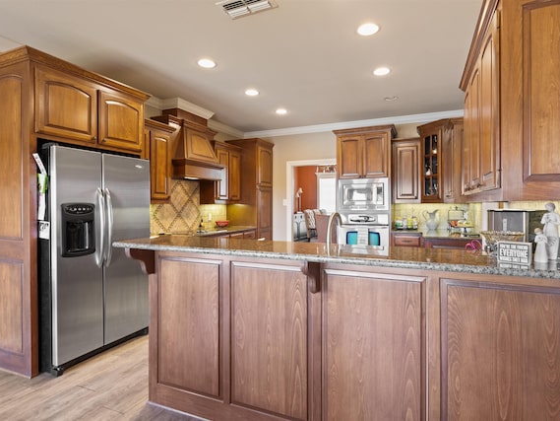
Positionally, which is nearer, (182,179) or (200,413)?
(200,413)

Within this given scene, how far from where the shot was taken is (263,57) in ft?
10.6

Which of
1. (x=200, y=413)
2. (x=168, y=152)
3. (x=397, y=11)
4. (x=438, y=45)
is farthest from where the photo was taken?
(x=168, y=152)

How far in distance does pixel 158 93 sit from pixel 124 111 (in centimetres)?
108

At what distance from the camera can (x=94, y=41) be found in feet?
9.69

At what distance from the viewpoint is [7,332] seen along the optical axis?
277 cm

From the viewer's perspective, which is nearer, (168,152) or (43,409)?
(43,409)

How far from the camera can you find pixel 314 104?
4.69 metres

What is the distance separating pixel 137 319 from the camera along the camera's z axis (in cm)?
338

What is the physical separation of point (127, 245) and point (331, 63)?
2.52 meters

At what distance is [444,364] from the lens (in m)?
1.49

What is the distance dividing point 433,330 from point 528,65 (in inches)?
48.4

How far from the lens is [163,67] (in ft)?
11.4

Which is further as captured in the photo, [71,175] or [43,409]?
[71,175]

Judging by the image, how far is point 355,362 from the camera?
1.68 m

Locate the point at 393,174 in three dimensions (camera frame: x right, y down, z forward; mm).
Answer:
(1753, -564, 5240)

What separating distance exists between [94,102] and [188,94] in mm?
1428

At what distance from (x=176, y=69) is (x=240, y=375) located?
2.96 meters

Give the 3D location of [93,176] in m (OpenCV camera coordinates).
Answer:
(-1.56, -0.28, 2.93)

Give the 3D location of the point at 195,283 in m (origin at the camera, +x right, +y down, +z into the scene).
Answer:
(-0.51, 0.44, 2.10)

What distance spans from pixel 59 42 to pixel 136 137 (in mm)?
960

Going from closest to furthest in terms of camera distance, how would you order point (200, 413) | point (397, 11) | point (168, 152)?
1. point (200, 413)
2. point (397, 11)
3. point (168, 152)

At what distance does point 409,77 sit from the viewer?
3686mm
